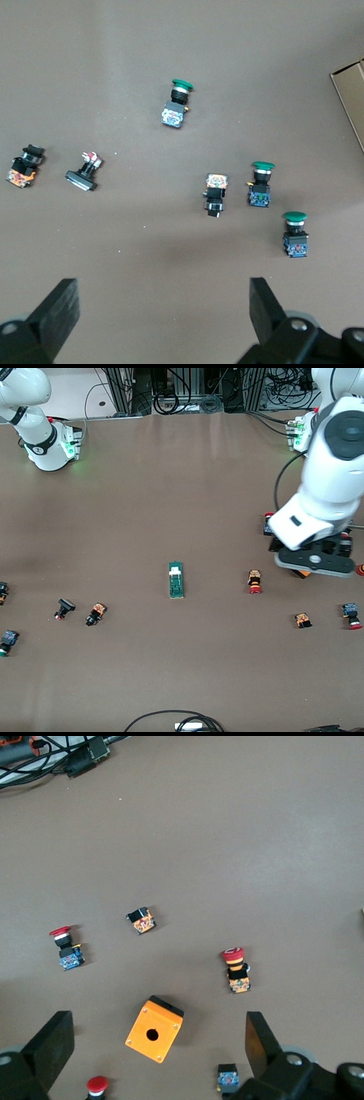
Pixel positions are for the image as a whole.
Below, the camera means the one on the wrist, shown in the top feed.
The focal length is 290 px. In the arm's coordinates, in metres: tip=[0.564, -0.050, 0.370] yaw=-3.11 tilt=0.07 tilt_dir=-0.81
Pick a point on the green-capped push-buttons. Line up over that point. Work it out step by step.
Green-capped push-buttons: at (257, 185)
Going straight down, the gripper lands at: (185, 202)
Error right in the image: about 0.126 m
Error up in the image: about 0.032 m
Image right, in the arm's axes = (cos(yaw), sin(yaw)) = (cos(-3.11), sin(-3.11)) = (-1.000, -0.032)
Image up, in the arm's axes = (-sin(yaw), cos(yaw)) = (0.032, -1.000)
Move = error right * image right + error up * image up = 0.126 * (-1.000, -0.032) + 0.032 * (0.032, -1.000) = (-0.125, -0.036) m
New position = tip + move = (0.564, -0.050) + (-0.125, -0.036) = (0.439, -0.086) m
Length of the move = sqrt((-0.125)^2 + (-0.036)^2) = 0.130 m
Lined up to begin with (within 0.02 m)? 0.130 >= 0.02, so no
